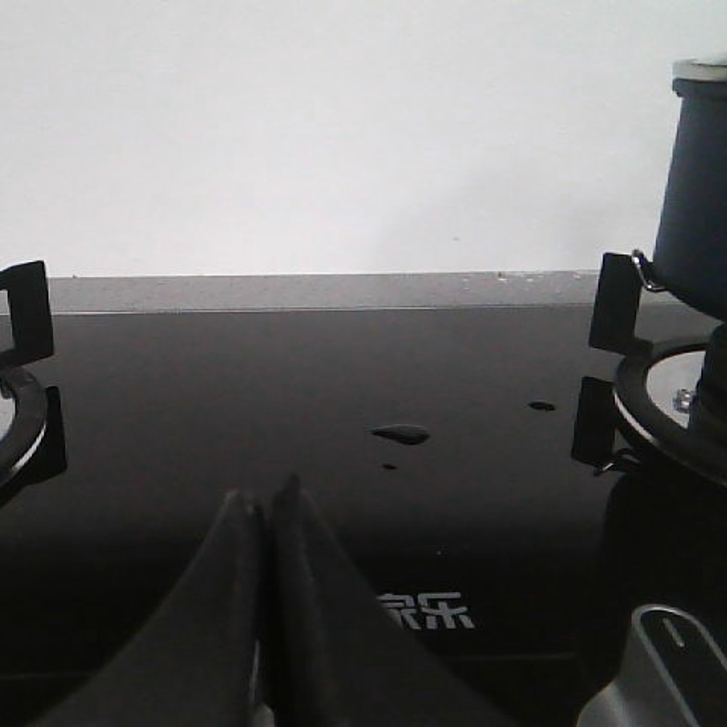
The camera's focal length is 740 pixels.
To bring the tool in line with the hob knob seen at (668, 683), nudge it right.
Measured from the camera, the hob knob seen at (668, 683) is 16.9 centimeters away.
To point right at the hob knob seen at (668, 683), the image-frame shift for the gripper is down.
